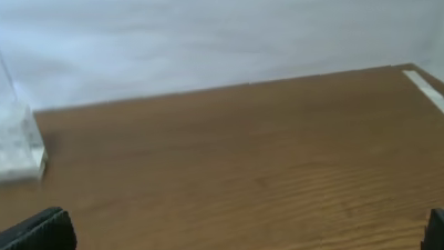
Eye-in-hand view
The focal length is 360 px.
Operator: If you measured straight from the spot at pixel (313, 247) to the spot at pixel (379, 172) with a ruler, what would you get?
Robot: about 159 mm
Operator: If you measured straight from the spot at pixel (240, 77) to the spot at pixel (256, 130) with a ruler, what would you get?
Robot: about 162 mm
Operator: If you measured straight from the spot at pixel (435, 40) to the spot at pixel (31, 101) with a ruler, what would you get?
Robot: about 795 mm
